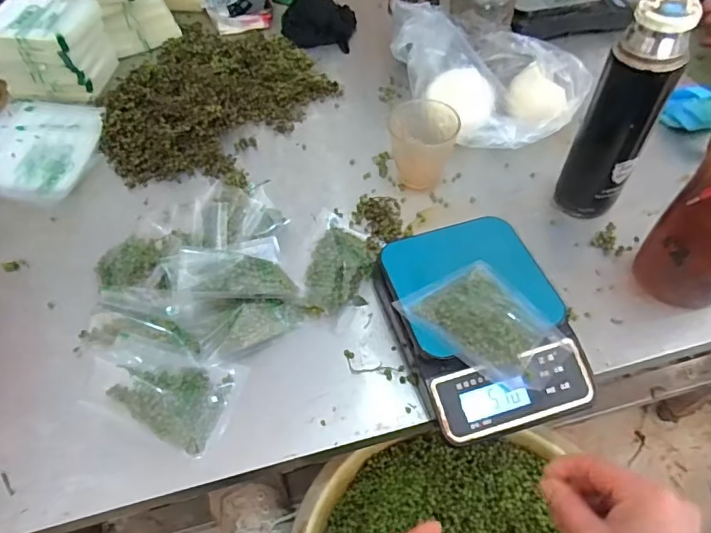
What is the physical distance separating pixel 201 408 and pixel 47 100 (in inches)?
23.28

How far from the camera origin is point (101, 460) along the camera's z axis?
0.453 metres

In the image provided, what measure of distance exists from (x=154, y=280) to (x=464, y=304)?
1.082ft

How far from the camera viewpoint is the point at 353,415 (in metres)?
0.479

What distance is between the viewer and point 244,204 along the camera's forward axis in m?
0.581

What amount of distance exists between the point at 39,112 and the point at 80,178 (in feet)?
0.572

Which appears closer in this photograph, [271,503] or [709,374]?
[271,503]

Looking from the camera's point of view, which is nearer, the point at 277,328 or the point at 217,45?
the point at 277,328

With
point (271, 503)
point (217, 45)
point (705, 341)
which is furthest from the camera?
point (217, 45)

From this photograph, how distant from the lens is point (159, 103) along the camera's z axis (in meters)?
0.695

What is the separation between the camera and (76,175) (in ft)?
2.222

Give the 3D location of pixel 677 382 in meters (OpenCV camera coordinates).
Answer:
(0.455, 0.166, 0.733)

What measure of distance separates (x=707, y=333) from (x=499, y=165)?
0.998 feet

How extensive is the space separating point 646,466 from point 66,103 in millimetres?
1120

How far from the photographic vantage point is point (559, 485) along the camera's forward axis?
37.1 cm

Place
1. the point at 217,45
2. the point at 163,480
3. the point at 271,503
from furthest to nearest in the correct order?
the point at 217,45
the point at 271,503
the point at 163,480

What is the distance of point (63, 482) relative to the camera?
0.447 metres

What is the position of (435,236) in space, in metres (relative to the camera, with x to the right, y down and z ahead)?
(0.085, -0.032, 0.549)

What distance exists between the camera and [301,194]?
0.660 metres

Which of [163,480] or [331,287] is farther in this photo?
[331,287]

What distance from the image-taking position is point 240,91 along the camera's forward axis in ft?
2.433

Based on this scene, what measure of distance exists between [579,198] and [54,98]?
767mm

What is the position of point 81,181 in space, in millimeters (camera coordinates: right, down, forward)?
(-369, -115, 671)
